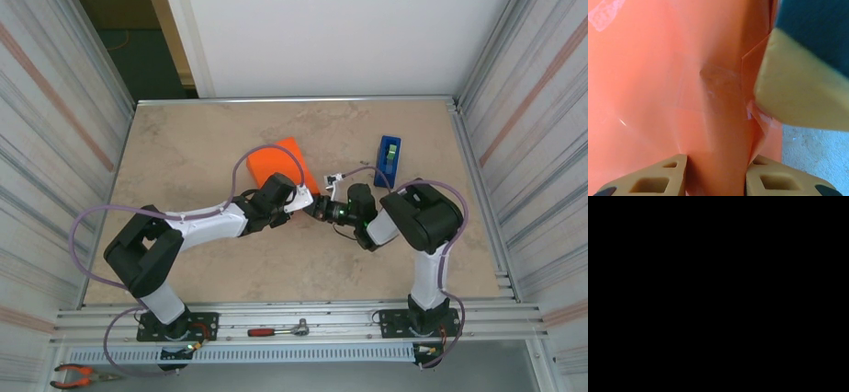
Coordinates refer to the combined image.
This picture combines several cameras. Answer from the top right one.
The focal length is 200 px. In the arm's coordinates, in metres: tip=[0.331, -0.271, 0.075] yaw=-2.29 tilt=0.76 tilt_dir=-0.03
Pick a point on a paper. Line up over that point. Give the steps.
Paper: pixel (642, 84)
Where the gripper would land: (714, 162)
Error right in the image ≈ -0.049 m
Error up in the image ≈ 0.039 m
Image right, in the arm's axes = (cos(yaw), sin(yaw)) = (cos(-2.29), sin(-2.29)) = (-0.659, -0.752)
Image up, in the arm's axes = (-sin(yaw), cos(yaw)) = (0.752, -0.659)
Move = error right · image right + error up · image up = -0.049 · (-0.659, -0.752) + 0.039 · (0.752, -0.659) = (0.062, 0.011) m
Target = tip + move = (0.331, -0.271) + (0.062, 0.011) = (0.393, -0.260) m
Length of the move = √(0.062² + 0.011²) = 0.063 m
Lined up before the move (within 0.02 m)? 0.063 ≥ 0.02, so no
